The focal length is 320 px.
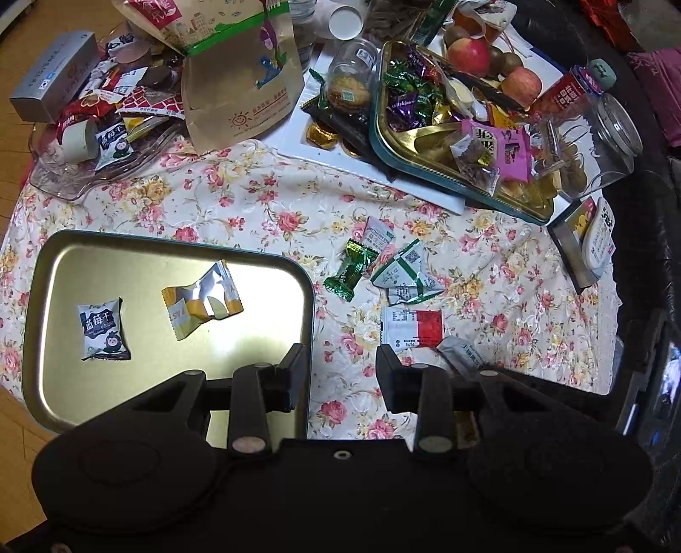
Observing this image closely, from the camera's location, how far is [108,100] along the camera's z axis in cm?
24.7

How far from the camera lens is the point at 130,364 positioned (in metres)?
0.253

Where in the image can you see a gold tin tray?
[64,263]

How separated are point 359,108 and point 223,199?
18.3cm

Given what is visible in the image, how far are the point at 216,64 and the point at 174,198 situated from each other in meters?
0.142

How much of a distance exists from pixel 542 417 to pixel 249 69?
343 millimetres

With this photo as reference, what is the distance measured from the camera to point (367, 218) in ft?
1.142

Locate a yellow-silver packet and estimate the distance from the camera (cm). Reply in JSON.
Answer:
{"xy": [200, 304], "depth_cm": 27.0}

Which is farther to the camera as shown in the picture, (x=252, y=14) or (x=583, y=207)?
(x=583, y=207)

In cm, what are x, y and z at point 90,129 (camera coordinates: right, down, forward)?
(-28.5, -16.6, 24.1)

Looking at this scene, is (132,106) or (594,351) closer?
(132,106)

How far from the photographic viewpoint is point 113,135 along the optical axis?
10.06 inches

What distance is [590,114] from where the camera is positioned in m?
0.323

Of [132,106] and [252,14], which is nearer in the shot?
[252,14]

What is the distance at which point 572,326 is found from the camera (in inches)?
15.81

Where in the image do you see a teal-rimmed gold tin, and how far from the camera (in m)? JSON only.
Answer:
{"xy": [425, 169], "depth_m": 0.317}

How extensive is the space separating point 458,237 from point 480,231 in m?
0.032

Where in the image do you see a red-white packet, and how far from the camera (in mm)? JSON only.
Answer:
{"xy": [412, 327], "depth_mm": 323}

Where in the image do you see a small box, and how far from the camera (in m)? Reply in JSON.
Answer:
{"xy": [572, 248], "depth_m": 0.404}

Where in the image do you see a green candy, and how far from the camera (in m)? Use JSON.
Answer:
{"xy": [351, 269], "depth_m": 0.309}

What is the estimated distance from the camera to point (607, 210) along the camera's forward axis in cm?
40.5

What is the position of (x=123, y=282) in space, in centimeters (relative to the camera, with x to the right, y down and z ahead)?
(-22.3, 0.5, 26.6)

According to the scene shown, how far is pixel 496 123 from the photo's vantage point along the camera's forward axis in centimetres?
33.7
